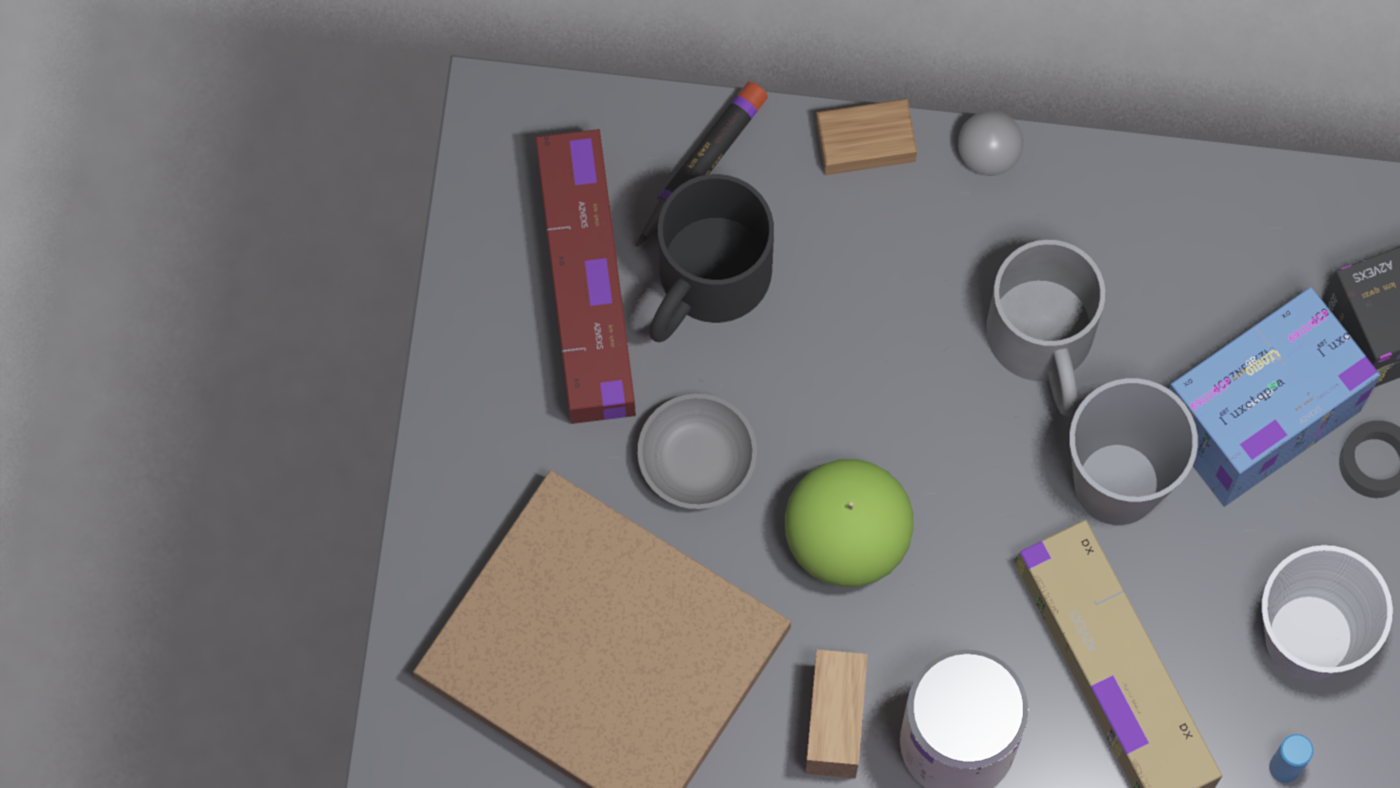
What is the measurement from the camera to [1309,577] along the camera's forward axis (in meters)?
2.652

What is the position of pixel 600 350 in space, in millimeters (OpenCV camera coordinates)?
(-64, -28, 2696)

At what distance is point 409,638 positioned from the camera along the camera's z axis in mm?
2680

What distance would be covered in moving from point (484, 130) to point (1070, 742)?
1.835 feet

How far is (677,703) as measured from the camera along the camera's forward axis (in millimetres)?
2644

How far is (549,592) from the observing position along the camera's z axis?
2.664 metres

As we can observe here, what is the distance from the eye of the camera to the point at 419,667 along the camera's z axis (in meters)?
2.651

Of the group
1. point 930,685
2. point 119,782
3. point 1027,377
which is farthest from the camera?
point 119,782

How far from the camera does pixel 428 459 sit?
271.3cm

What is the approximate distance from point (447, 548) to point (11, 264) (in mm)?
890

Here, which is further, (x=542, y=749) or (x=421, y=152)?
(x=421, y=152)

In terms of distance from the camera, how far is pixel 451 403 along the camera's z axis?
272.3 cm

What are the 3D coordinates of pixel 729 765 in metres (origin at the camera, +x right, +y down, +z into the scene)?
(0.019, 0.236, 2.657)

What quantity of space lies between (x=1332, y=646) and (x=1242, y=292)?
243mm

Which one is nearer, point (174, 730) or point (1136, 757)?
point (1136, 757)

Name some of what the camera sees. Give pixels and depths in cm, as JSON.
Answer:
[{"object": "mug", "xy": [1046, 315], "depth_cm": 273.4}, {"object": "cup", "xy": [1325, 612], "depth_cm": 267.9}]

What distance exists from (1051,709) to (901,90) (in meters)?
0.951

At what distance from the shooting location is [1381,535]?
2697mm
